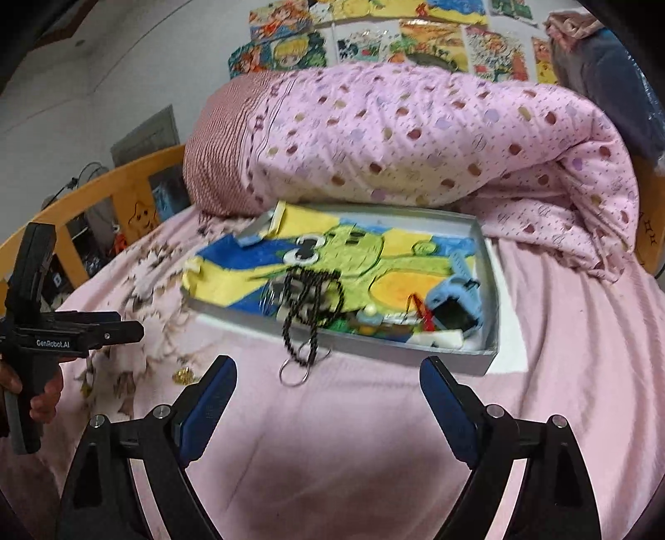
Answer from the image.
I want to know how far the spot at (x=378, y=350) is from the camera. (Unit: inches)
about 7.6 inches

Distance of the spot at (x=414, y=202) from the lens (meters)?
about 0.346 meters

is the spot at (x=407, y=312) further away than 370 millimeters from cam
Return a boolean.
false

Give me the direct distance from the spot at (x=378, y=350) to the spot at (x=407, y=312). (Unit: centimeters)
about 6.6 centimeters

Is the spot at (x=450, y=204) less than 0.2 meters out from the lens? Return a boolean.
false

